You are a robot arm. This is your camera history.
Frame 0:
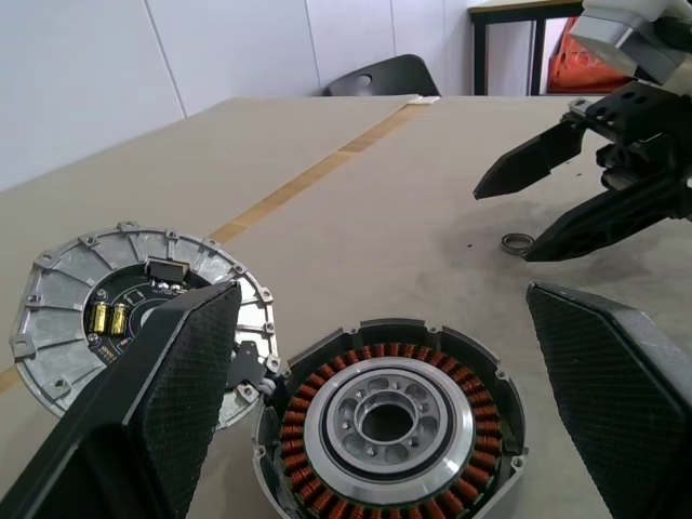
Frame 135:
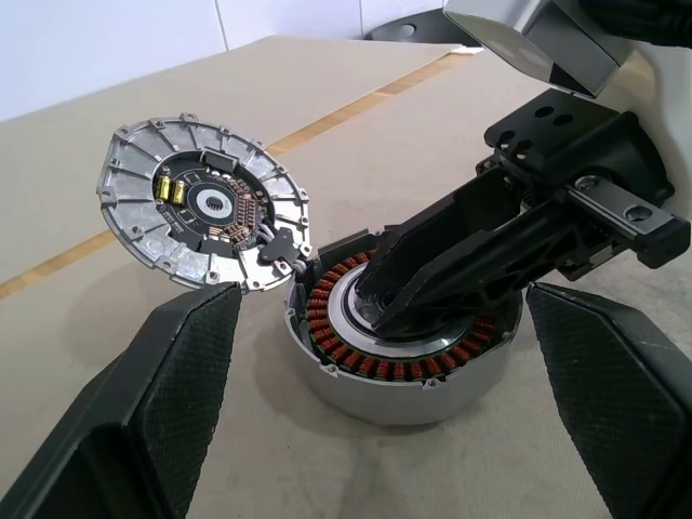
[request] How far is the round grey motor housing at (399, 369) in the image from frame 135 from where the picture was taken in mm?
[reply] about 143 millimetres
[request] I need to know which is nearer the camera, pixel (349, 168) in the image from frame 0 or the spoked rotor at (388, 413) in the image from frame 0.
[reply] the spoked rotor at (388, 413) in the image from frame 0
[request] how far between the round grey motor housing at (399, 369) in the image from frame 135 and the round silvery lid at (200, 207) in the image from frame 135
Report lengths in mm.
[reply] about 108 millimetres
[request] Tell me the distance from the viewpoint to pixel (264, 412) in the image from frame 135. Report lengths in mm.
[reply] about 160 millimetres
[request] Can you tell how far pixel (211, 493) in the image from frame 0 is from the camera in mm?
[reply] about 154 millimetres
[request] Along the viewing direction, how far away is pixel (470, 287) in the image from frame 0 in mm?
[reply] about 229 millimetres
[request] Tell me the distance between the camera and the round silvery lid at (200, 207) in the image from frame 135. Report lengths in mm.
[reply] about 181 millimetres
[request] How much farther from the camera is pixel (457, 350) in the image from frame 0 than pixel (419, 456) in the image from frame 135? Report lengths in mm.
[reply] 29 millimetres
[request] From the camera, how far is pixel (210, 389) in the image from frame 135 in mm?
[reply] about 82 millimetres
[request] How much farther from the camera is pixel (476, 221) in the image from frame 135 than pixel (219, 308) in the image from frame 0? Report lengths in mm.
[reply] 74 millimetres
